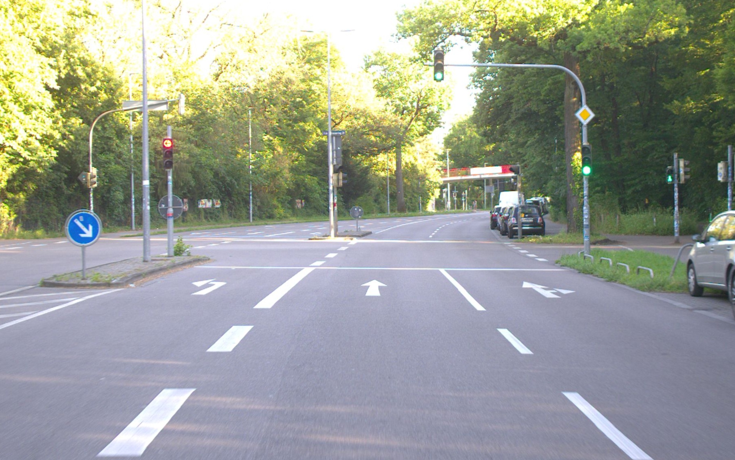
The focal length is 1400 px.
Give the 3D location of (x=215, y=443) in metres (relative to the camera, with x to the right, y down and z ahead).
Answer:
(-0.99, 1.37, 9.08)

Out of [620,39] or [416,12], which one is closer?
[620,39]

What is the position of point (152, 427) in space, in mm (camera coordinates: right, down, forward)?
(-1481, 1352, 9638)

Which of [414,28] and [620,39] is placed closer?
[620,39]

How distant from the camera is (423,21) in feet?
190

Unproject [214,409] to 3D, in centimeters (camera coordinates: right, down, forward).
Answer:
(-115, 134, 1051)

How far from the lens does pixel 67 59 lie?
201 feet

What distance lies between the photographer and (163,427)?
31.6 feet

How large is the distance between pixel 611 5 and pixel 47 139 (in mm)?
24366

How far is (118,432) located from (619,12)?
43.5m

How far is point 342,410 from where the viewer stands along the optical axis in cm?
1054

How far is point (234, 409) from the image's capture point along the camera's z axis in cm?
1061

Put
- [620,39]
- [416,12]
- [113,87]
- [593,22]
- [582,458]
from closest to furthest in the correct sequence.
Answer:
1. [582,458]
2. [620,39]
3. [593,22]
4. [416,12]
5. [113,87]

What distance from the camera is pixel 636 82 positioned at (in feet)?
219

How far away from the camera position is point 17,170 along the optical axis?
57.5 m

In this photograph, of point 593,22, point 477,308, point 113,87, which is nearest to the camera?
point 477,308

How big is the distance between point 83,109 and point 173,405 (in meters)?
56.4

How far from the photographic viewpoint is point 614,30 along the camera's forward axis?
49939 mm

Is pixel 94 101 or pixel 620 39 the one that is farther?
pixel 94 101

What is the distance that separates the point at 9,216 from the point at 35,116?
544cm

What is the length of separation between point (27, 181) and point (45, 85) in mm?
5028

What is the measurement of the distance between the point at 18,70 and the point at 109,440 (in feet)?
158

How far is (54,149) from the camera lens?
196ft
